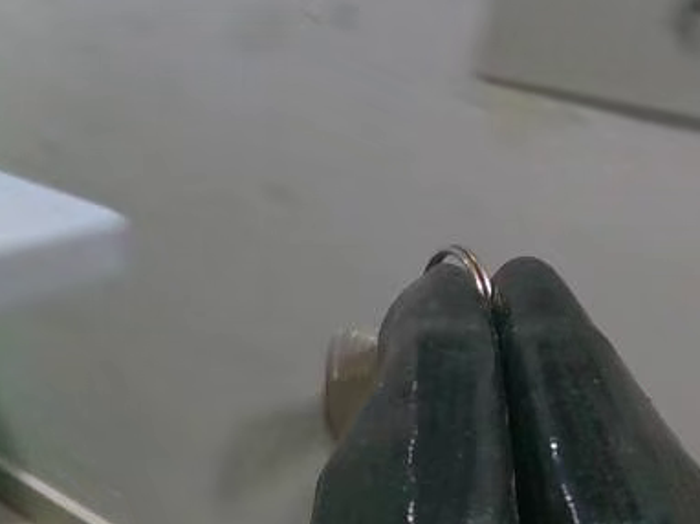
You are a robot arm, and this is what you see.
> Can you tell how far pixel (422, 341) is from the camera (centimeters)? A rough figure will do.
7 cm or so.
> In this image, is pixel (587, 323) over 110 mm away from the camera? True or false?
False
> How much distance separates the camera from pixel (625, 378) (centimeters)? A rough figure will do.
It's about 7 cm away.
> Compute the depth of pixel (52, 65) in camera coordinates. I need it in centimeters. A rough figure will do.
Depth: 97 cm.
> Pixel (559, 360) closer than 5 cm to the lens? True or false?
False
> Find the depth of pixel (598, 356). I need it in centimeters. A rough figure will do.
It's roughly 7 cm from the lens.
